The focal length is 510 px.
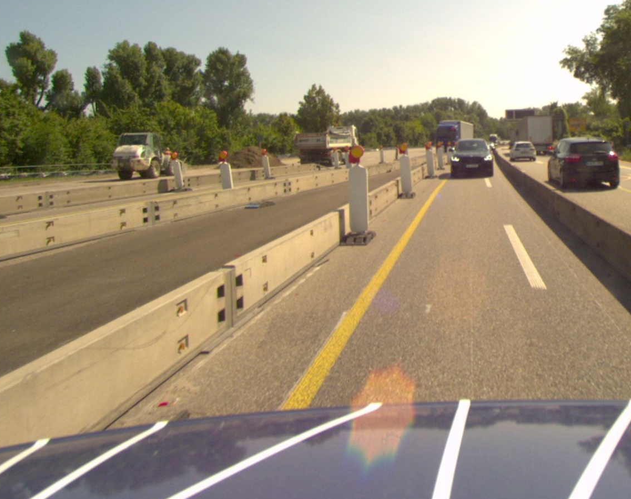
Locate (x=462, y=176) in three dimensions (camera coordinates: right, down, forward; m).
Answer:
(6.64, -3.11, 22.01)

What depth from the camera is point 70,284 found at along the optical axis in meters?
8.07

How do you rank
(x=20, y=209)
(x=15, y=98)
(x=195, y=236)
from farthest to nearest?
(x=15, y=98), (x=20, y=209), (x=195, y=236)

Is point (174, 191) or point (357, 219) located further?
point (174, 191)

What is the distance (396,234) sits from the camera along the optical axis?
9554mm

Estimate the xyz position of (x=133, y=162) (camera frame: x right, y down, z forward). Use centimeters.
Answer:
(-923, -496, 3116)

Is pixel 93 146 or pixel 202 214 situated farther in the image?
pixel 93 146

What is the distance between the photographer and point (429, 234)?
9.19 meters

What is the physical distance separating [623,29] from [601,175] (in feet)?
141

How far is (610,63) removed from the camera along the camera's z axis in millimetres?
45761

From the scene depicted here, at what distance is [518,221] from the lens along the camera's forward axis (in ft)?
32.3

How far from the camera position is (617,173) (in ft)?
37.9

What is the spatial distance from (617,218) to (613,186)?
9.77 ft

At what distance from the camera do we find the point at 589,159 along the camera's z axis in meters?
12.0

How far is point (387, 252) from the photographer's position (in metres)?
8.07

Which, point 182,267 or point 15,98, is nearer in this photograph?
point 182,267

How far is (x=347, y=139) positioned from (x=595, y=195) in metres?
30.2

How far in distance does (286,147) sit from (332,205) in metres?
64.1

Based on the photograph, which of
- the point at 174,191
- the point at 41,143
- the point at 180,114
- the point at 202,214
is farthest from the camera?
the point at 180,114

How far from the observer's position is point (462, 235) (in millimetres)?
8994

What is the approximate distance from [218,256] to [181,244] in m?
1.78

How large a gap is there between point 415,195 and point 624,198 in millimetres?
6306

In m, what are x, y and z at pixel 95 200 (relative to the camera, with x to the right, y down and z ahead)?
(-6.57, -1.76, 19.02)
